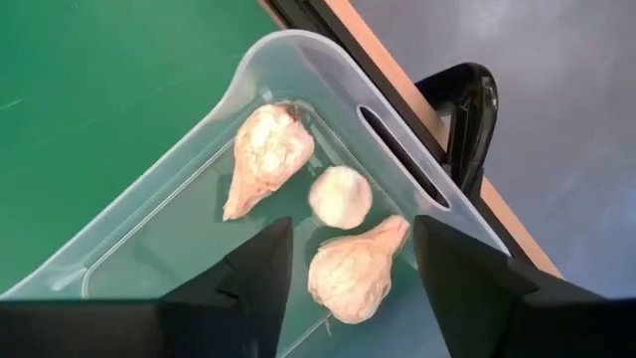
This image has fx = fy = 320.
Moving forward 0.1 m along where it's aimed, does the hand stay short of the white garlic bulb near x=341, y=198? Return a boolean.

false

